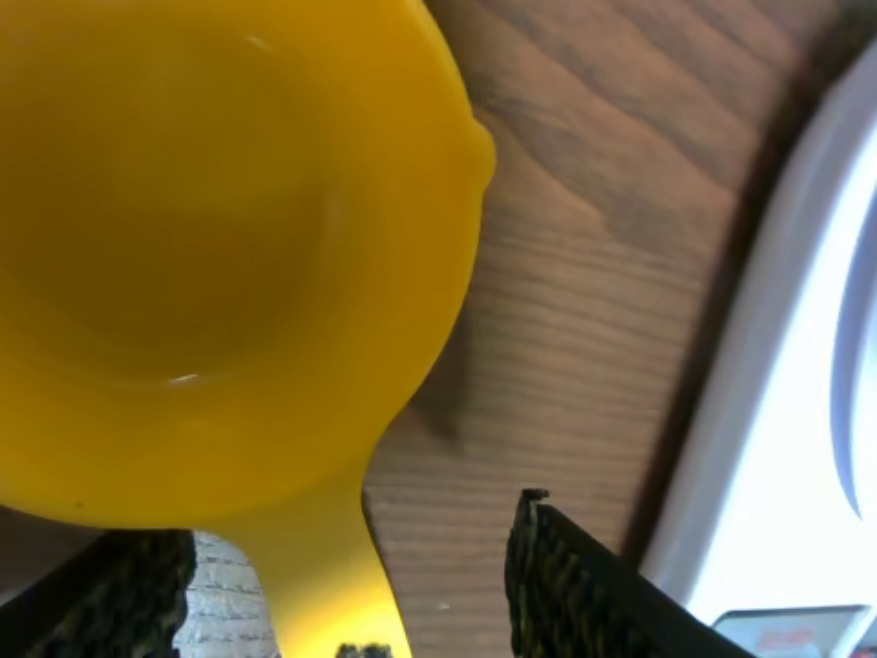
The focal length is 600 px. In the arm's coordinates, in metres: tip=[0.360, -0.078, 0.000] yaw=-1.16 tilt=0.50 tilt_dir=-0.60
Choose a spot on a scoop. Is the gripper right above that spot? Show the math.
Scoop: at (130, 200)
Going straight down, the gripper lands at: (317, 505)
Gap right in the picture ≈ -0.030 m
Gap up in the picture ≈ 0.052 m
Picture right, in the arm's axes = (cos(yaw), sin(yaw)) = (cos(-1.16), sin(-1.16)) = (0.399, -0.917)
Picture up, in the arm's axes = (-sin(yaw), cos(yaw)) = (0.917, 0.399)
Move = gap right * picture right + gap up * picture up = -0.030 * (0.399, -0.917) + 0.052 * (0.917, 0.399) = (0.036, 0.048) m
Target = tip + move = (0.360, -0.078) + (0.036, 0.048) = (0.396, -0.030) m
Distance to move = sqrt(0.036^2 + 0.048^2) = 0.060 m
Lined up (within 0.02 m)? 0.060 >= 0.02, so no
